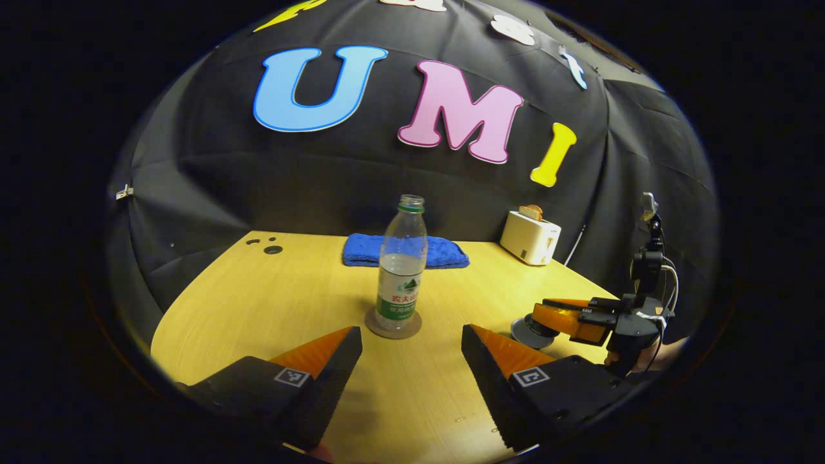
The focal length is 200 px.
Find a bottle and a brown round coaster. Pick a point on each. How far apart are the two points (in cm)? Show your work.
Bottle: pixel (402, 258), depth: about 26.0 cm
Brown round coaster: pixel (390, 334), depth: about 31.2 cm
Offset in the image plane: about 16.1 cm
Depth offset = 31.2 - 26.0 = 5.2 cm
Distance = sqrt(offset in the image plane^2 + depth offset^2) = sqrt(16.1^2 + 5.2^2) = 16.9 cm
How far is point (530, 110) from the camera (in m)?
0.51
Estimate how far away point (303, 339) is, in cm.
25.8
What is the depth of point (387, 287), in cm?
27.9
